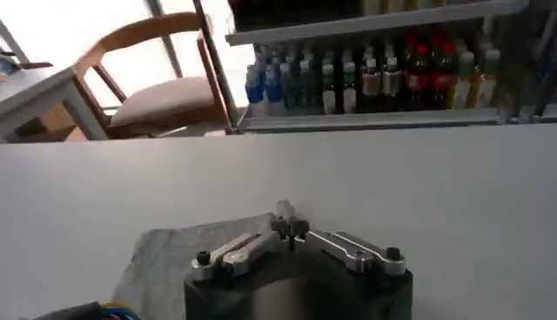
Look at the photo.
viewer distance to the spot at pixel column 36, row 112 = 733 millimeters
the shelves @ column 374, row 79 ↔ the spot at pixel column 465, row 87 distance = 291 millimeters
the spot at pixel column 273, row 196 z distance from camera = 254 millimeters
